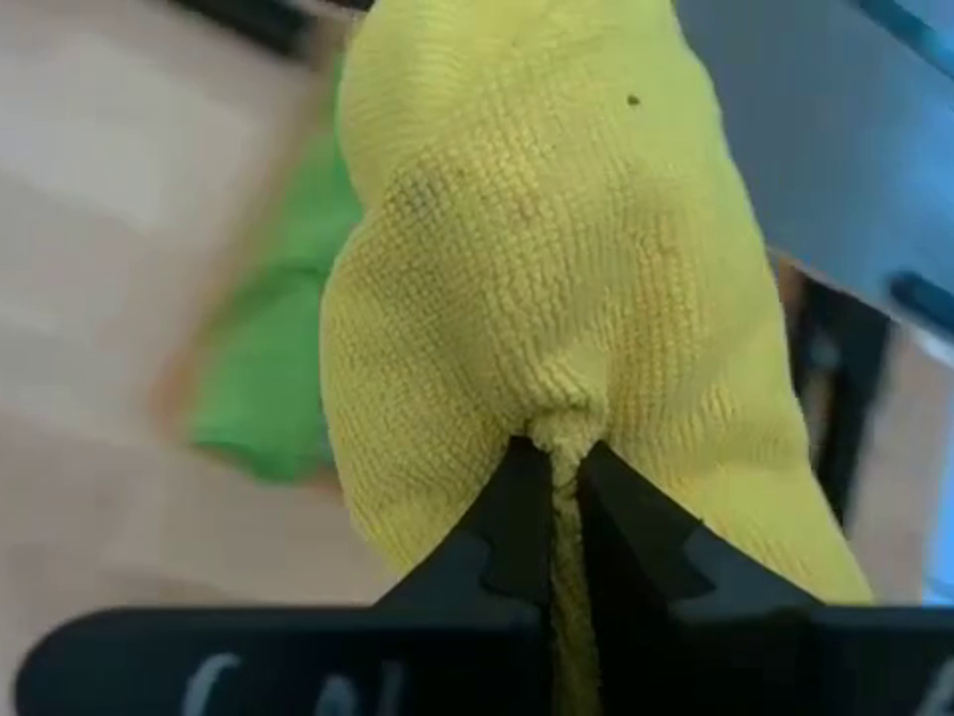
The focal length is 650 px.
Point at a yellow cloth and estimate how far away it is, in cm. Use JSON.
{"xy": [551, 301], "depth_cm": 9.6}
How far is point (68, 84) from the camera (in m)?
0.27
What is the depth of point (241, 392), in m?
0.27
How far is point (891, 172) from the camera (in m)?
1.68
